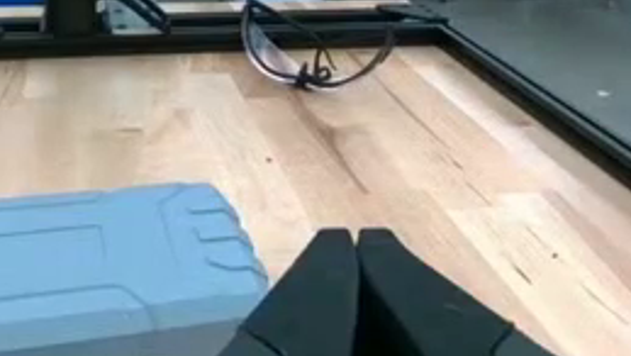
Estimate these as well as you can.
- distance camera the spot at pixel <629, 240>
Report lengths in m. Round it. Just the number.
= 0.49
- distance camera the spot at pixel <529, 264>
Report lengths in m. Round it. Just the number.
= 0.46
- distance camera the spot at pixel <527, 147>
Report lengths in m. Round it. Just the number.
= 0.61
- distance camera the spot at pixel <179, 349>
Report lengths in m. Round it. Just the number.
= 0.32
